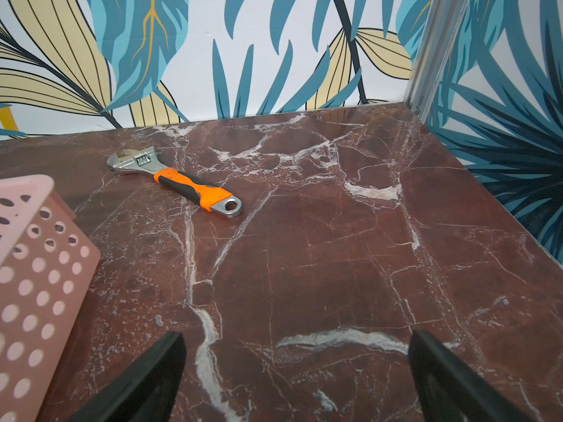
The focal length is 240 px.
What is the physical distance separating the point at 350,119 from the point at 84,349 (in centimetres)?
39.2

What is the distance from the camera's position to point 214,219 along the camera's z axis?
25.7 cm

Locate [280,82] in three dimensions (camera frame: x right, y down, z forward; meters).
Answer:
(0.001, -0.204, 0.401)

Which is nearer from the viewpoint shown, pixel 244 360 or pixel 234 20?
pixel 244 360

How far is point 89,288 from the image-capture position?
215mm

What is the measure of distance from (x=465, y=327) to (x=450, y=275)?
4.1cm

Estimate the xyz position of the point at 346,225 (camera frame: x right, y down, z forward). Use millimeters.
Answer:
(68, 14, 241)

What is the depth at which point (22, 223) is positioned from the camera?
151mm

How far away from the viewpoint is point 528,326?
0.558 feet

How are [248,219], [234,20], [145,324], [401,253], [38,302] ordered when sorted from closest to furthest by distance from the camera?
[38,302] → [145,324] → [401,253] → [248,219] → [234,20]

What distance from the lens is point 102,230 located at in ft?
0.84

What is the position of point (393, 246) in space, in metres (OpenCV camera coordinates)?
(0.108, 0.032, 0.222)

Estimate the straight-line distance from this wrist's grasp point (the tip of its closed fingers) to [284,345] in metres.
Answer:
0.09

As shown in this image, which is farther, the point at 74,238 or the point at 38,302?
the point at 74,238

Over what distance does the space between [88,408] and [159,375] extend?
21 millimetres

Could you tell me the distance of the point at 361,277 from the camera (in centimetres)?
20.4

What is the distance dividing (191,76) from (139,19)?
0.281 ft

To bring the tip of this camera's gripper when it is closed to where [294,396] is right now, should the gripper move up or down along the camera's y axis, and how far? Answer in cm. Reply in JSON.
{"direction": "down", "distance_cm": 6.3}

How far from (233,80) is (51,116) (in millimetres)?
295

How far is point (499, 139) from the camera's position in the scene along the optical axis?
29.9cm

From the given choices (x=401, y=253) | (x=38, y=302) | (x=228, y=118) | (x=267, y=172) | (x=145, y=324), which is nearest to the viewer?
(x=38, y=302)

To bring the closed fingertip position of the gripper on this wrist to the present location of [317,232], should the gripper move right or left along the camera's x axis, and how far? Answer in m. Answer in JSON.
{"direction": "right", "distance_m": 0.030}

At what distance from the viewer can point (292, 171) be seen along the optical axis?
0.30 metres

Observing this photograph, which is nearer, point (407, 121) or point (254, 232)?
point (254, 232)

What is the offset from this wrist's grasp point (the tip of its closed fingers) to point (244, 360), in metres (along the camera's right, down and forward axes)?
(-0.032, 0.050, 0.076)

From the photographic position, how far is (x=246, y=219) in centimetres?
25.3

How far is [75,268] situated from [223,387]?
0.478 ft
